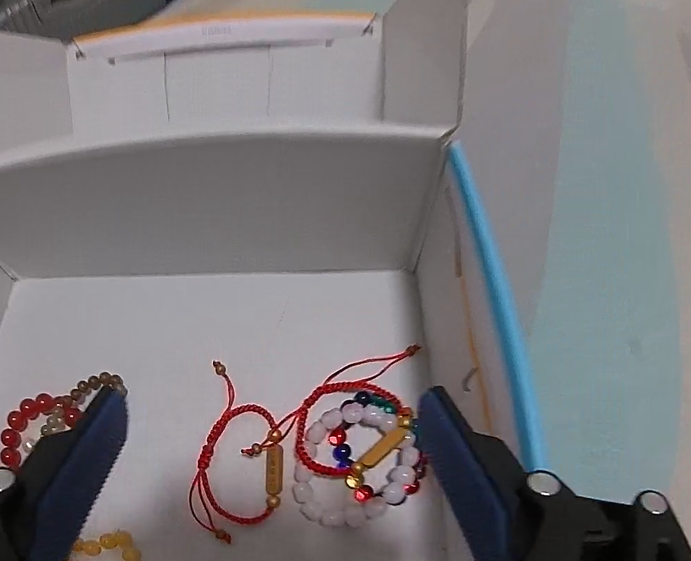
Operator: Camera-to-gold bar at x=382, y=449 range?
Robot: The range from the camera to the gold bar at x=382, y=449 is 22.6 cm.
Operator: Which of the surface at x=585, y=43 and the surface at x=126, y=211 is at the front, depth-wise?
Robot: Of the surface at x=585, y=43 and the surface at x=126, y=211, the lower depth value goes to the surface at x=126, y=211.
Operator: How far off is the surface at x=432, y=320 from whoever took this picture?
Robot: In this image, the depth of the surface at x=432, y=320 is roughly 26.6 cm.
Operator: i need the depth for the surface at x=53, y=42
Robot: Measured from the camera, the surface at x=53, y=42 is 32.4 cm away.
Operator: How far is the gold bar at x=382, y=449 to the surface at x=53, y=42?
Robot: The actual distance between the gold bar at x=382, y=449 and the surface at x=53, y=42 is close to 48.1 cm.
Operator: Depth estimate for the surface at x=121, y=255, please.
Robot: The estimated depth of the surface at x=121, y=255 from the camera is 27.5 cm.
Operator: What's the camera's distance to the surface at x=27, y=339?
Robot: The surface at x=27, y=339 sits 25.9 cm from the camera.
Operator: Length of the straight line joining the surface at x=585, y=43 and the surface at x=126, y=211?
Robot: The estimated distance from the surface at x=126, y=211 to the surface at x=585, y=43 is 79.8 cm.
